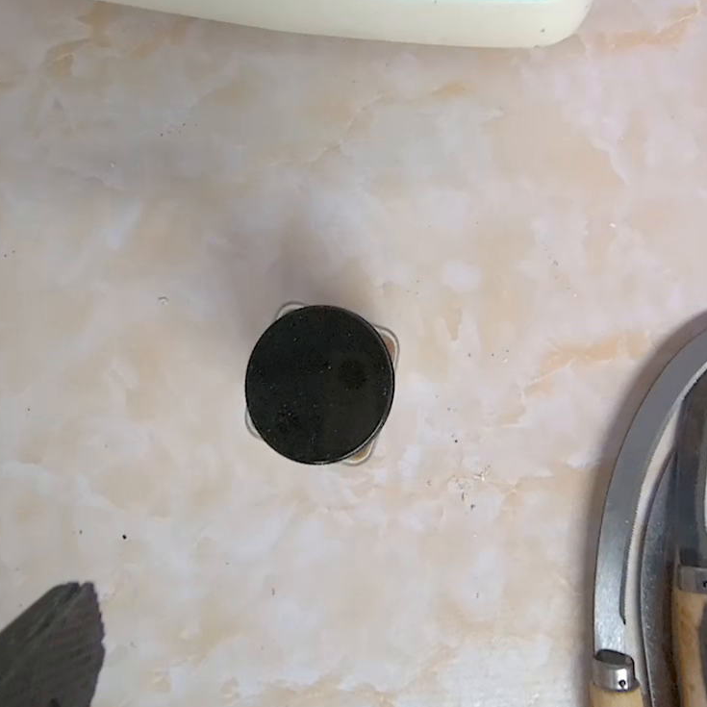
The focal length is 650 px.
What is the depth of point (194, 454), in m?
0.273
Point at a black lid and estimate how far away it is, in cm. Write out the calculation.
Position in the image: (321, 387)
Edge pixels: (245, 379), (394, 390)
Size in pixels = √((394 − 245)² + (390 − 379)²) = 149 px
True size ≈ 4.2 cm
Distance = focal length × true size / size in pixels = 650 × 4.2 / 149 = 18.3 cm
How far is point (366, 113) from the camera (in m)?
0.303
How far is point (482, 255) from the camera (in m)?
0.297
